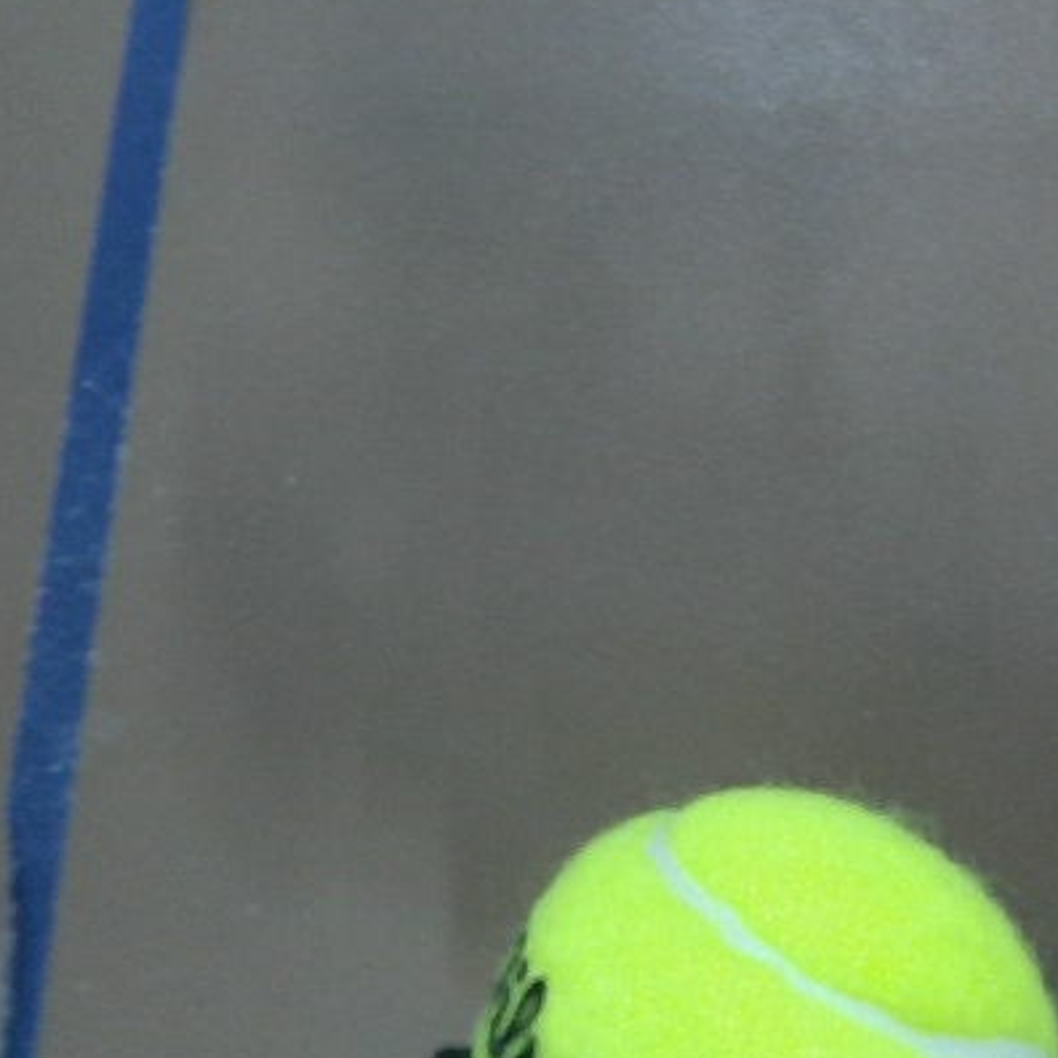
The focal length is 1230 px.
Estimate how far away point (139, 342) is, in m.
0.23
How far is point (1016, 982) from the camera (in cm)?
13.4
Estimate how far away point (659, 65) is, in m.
0.23
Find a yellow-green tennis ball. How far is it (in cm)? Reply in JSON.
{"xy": [766, 928], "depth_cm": 12.9}
